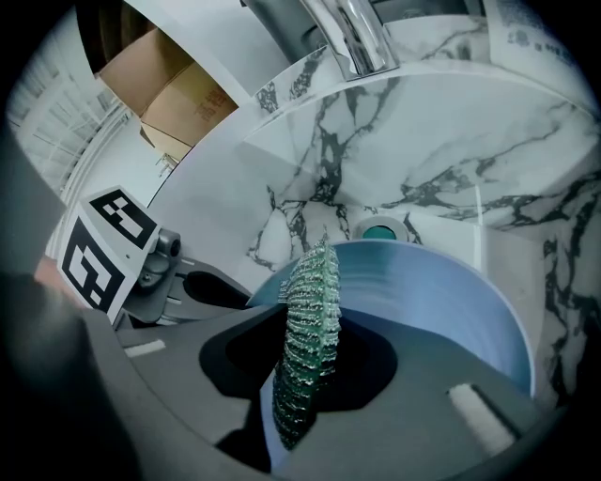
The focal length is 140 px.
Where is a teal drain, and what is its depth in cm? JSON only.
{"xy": [380, 228], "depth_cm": 14.7}
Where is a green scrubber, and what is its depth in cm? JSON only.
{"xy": [305, 319], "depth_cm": 7.5}
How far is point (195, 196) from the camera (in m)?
0.166
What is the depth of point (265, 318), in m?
0.078
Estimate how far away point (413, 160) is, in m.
0.085
